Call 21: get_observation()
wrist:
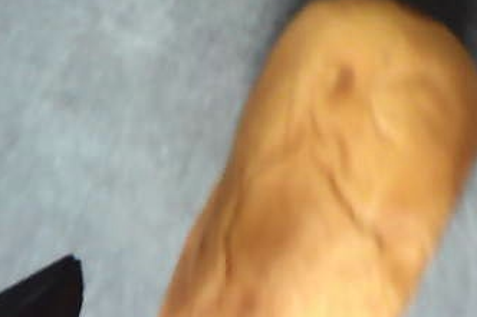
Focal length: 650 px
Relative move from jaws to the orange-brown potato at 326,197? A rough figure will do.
3 millimetres right / 17 millimetres up / 1 millimetre back
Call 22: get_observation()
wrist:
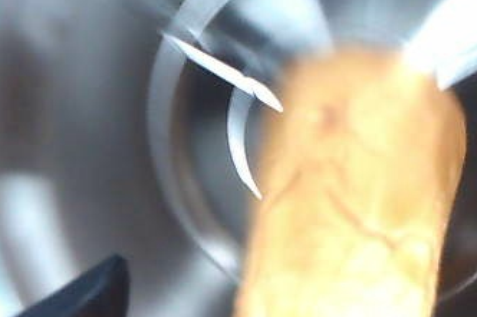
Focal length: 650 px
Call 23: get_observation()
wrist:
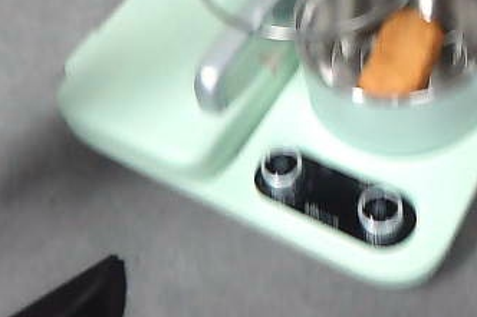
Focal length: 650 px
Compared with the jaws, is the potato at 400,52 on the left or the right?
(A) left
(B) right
(B)
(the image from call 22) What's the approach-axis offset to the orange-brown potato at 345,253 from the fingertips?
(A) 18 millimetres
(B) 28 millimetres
(A)
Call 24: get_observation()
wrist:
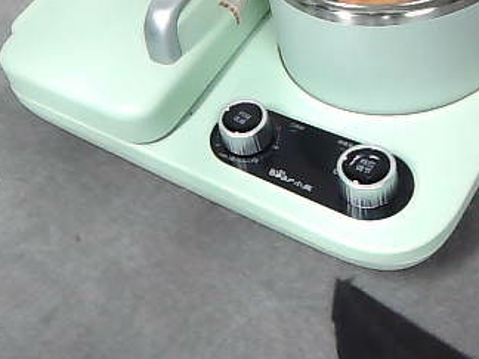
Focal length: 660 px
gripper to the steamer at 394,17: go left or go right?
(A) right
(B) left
(A)
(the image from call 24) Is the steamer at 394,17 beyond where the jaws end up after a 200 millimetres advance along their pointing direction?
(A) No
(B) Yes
(B)
